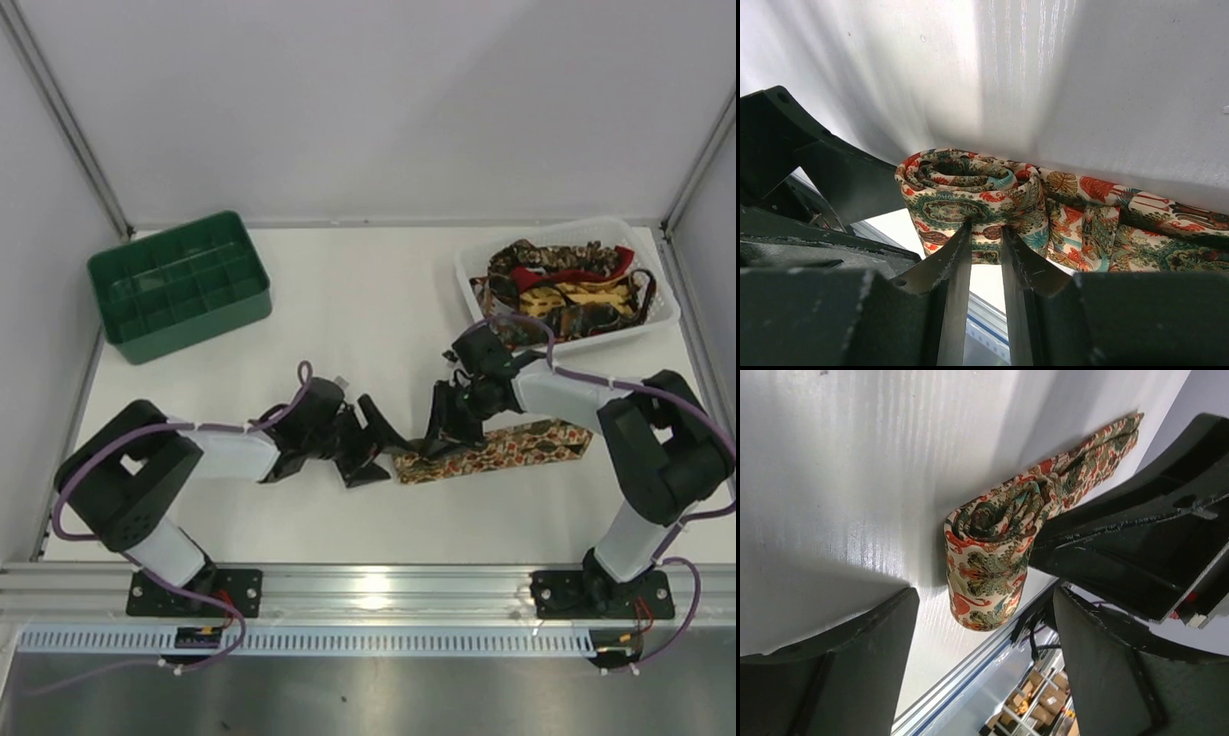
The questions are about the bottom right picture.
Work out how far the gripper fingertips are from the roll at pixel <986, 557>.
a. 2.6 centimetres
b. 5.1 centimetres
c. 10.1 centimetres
a
